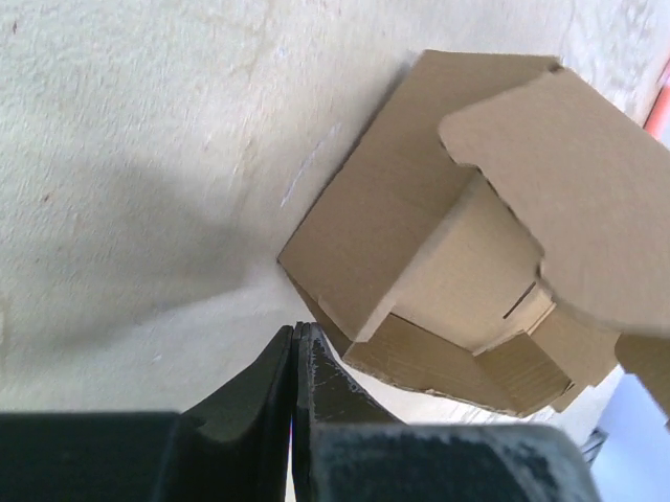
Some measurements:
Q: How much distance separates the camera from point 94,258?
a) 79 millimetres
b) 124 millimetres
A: b
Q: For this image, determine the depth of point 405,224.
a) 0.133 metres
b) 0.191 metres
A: a
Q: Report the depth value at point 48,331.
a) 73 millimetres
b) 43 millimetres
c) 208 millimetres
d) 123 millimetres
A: d
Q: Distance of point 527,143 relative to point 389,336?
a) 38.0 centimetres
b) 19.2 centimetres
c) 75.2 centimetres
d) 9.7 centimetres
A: d
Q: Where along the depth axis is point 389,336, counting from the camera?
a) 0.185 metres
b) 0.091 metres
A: a
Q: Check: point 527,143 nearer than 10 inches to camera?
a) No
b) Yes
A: b
